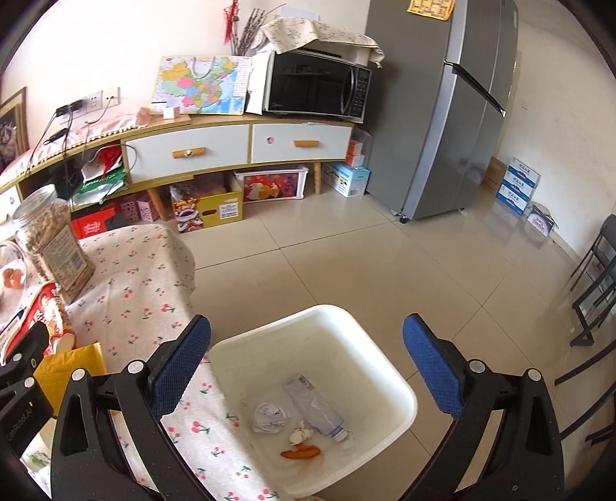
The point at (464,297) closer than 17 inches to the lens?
no

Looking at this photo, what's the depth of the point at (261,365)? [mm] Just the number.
348

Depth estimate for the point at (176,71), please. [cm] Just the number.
65.9

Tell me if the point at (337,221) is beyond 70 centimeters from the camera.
yes

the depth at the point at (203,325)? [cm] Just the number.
9.8

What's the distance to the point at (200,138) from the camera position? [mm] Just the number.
720

